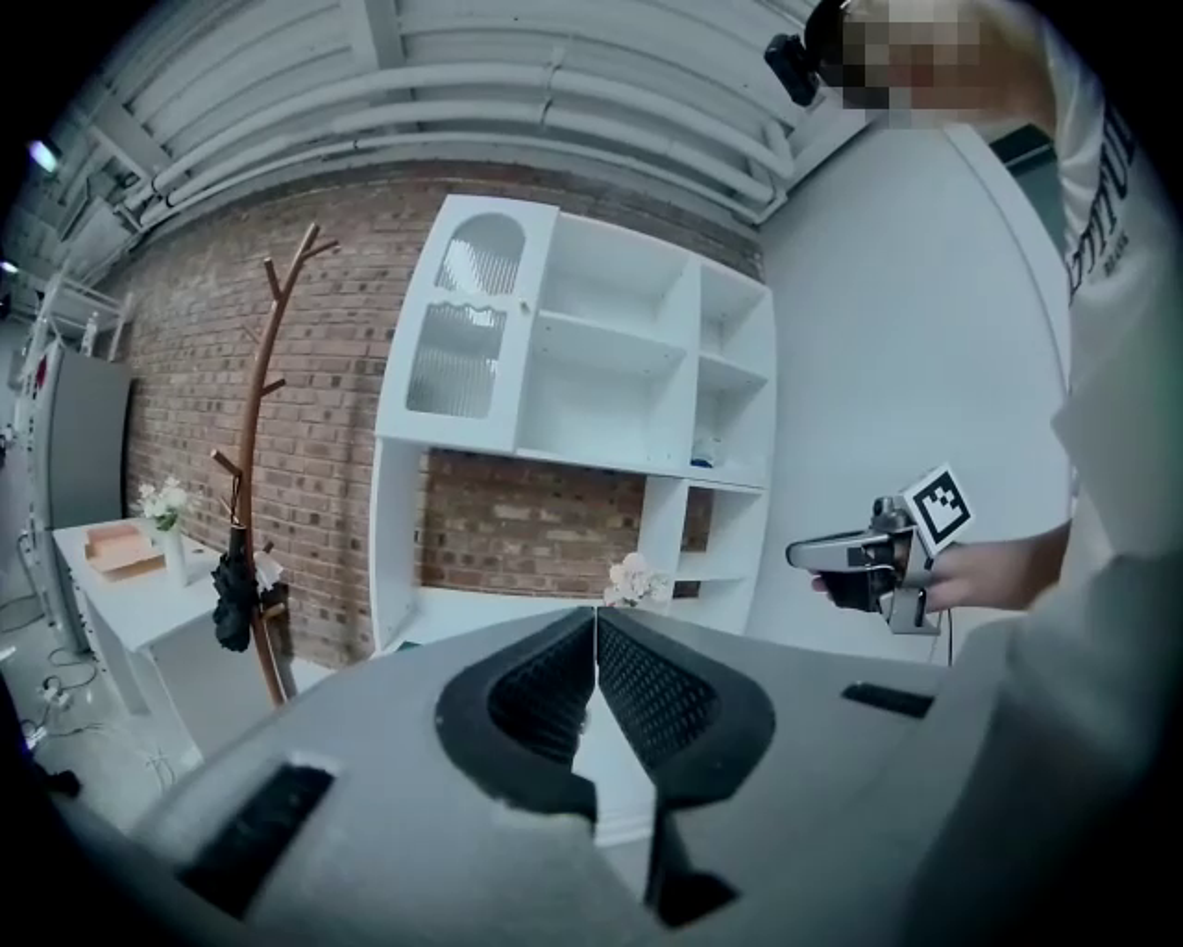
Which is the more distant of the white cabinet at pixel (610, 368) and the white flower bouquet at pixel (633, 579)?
The white cabinet
